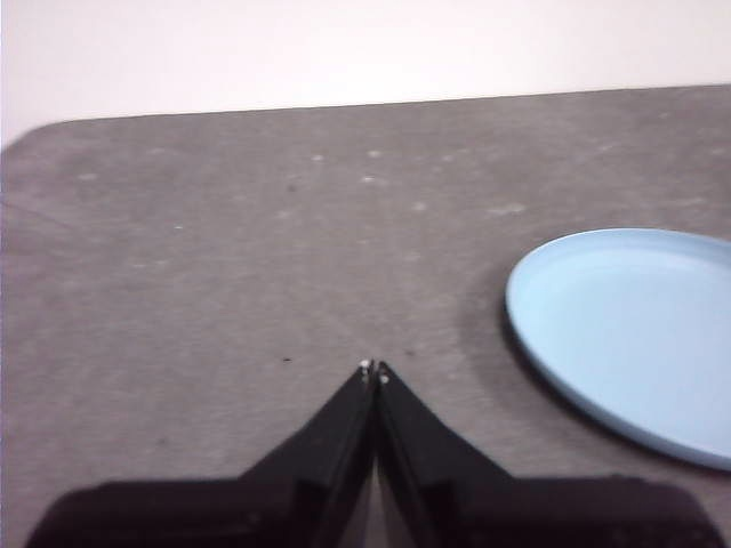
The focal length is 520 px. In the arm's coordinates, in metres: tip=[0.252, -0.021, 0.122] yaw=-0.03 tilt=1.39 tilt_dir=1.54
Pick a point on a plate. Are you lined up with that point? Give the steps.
Plate: pixel (620, 311)
Going straight down, the gripper lands: below the picture
Offset right in the picture ≈ 0.158 m
Offset up in the picture ≈ 0.173 m
Picture right, in the arm's axes = (cos(yaw), sin(yaw)) = (cos(-0.03), sin(-0.03)) = (1.000, -0.030)
Picture up, in the arm's axes = (-sin(yaw), cos(yaw)) = (0.030, 1.000)
Move = offset right × picture right + offset up × picture up = 0.158 × (1.000, -0.030) + 0.173 × (0.030, 1.000) = (0.163, 0.168) m
New position = tip + move = (0.252, -0.021) + (0.163, 0.168) = (0.415, 0.147) m
Distance to move = √(0.163² + 0.168²) = 0.234 m
Lined up (within 0.02 m)? 0.234 ≥ 0.02, so no
